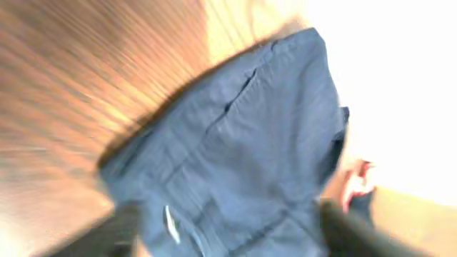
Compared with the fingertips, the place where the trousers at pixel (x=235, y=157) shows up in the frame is higher.
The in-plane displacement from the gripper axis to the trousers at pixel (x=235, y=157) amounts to 7 millimeters right and 86 millimeters down.
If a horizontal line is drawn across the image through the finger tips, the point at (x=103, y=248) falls below it.
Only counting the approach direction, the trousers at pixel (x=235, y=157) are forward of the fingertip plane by 173 millimeters.
